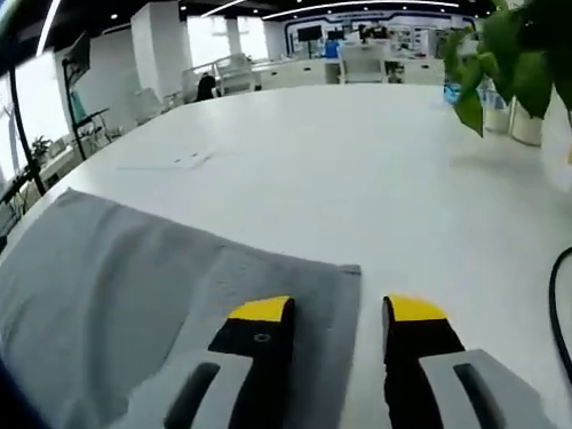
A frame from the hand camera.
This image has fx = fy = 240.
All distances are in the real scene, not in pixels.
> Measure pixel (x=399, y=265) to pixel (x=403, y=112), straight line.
13.7 inches
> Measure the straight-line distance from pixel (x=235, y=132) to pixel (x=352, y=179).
11.2 inches
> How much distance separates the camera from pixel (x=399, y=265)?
5.5 inches
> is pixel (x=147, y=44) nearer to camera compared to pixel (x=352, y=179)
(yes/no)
No
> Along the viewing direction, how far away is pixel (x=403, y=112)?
14.7 inches
